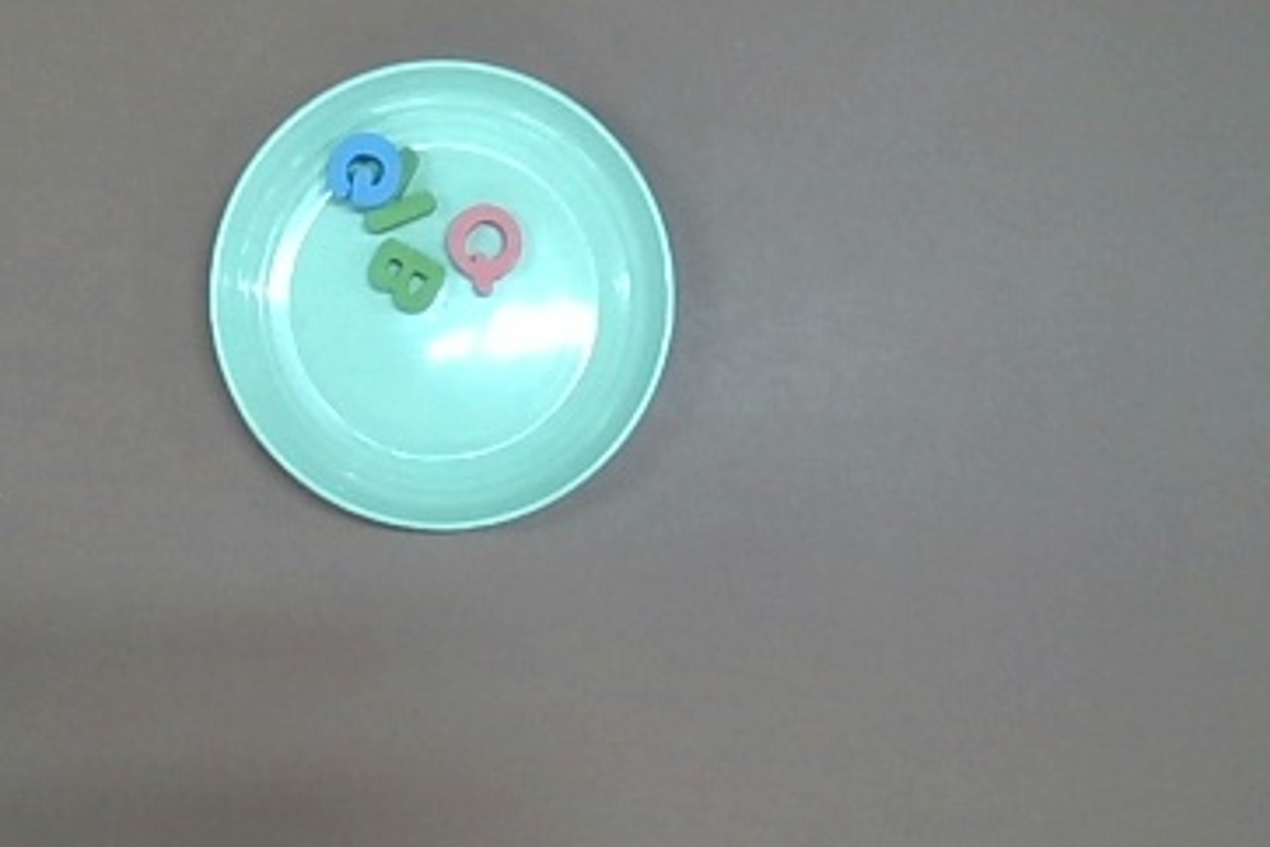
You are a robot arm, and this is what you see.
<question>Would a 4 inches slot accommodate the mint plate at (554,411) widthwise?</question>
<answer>No</answer>
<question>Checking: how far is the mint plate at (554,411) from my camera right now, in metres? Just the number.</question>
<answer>0.599</answer>
